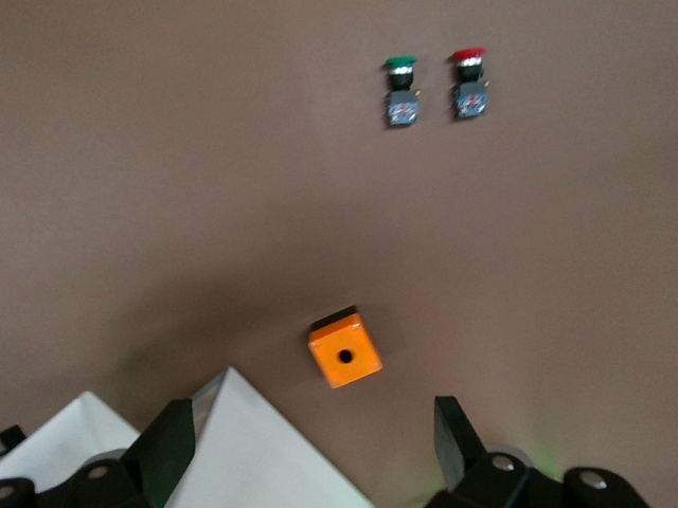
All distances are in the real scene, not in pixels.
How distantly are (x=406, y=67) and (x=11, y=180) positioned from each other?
1.762 feet

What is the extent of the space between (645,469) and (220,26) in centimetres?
94.4

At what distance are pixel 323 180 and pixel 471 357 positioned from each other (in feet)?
1.15

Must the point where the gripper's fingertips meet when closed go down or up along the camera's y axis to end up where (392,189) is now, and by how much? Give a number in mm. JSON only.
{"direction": "up", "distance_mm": 149}

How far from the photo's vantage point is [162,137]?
20.96 inches

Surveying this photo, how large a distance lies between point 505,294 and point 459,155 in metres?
0.22

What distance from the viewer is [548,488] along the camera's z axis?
3.98 inches

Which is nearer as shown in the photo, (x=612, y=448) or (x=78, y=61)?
(x=78, y=61)

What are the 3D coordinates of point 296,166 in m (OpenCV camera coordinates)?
(-0.061, -0.118, 0.546)

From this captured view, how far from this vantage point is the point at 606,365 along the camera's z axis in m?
0.64

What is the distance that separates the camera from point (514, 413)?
0.66 metres

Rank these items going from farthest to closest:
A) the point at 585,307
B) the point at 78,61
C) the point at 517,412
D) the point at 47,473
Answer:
1. the point at 517,412
2. the point at 585,307
3. the point at 78,61
4. the point at 47,473

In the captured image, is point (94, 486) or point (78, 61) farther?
point (78, 61)

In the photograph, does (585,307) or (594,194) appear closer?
(594,194)

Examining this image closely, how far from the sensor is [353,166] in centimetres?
54.7

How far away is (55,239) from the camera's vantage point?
565 mm

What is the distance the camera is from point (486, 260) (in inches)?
23.05

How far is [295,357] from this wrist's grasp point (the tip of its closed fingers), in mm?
471

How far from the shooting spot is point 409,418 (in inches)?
25.78

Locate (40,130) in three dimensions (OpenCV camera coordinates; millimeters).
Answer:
(-390, -162, 527)

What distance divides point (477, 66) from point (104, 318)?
2.016 ft

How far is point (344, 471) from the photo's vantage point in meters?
0.68

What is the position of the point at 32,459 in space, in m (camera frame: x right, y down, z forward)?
(-0.292, 0.193, 0.384)

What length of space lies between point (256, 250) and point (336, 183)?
14.5 centimetres

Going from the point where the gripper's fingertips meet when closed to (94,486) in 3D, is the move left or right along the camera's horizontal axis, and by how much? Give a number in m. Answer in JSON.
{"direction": "left", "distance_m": 0.049}

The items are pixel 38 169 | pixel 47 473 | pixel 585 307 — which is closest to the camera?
pixel 47 473

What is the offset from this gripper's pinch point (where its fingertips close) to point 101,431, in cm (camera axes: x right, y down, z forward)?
(-22.5, 11.2, 23.4)
